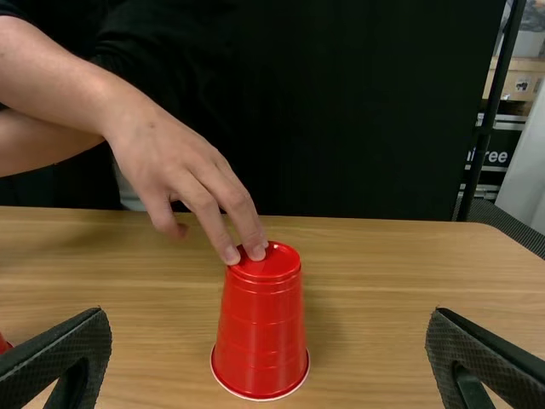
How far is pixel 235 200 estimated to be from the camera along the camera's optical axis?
264 millimetres

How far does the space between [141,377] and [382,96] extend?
0.806 m

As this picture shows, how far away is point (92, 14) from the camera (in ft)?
1.828

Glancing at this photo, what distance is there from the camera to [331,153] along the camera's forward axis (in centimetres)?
87.2

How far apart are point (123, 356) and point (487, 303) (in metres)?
0.431

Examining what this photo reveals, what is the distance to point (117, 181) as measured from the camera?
2.222ft

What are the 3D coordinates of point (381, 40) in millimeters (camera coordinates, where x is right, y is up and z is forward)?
(274, 396, 783)

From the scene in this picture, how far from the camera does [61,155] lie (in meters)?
0.371

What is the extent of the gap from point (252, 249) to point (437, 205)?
0.923 m

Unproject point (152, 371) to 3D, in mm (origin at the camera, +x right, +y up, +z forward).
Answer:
(-106, -154, 304)

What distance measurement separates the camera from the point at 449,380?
8.3 cm

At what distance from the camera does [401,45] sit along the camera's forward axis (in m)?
0.797

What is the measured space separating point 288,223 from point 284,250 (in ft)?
1.043

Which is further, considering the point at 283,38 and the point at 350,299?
the point at 283,38

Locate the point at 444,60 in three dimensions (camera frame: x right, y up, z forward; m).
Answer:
(0.452, 0.371, 0.830)

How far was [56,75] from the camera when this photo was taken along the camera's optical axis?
286 mm

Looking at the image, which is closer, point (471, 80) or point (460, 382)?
point (460, 382)

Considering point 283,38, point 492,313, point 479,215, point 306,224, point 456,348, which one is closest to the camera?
point 456,348

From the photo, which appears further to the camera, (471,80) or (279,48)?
(471,80)

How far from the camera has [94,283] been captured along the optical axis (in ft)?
1.392

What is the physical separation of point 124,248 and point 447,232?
55.9 cm

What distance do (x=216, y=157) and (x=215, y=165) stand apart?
12 millimetres

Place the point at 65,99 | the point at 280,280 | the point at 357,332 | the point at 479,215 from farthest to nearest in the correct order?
the point at 479,215
the point at 357,332
the point at 65,99
the point at 280,280
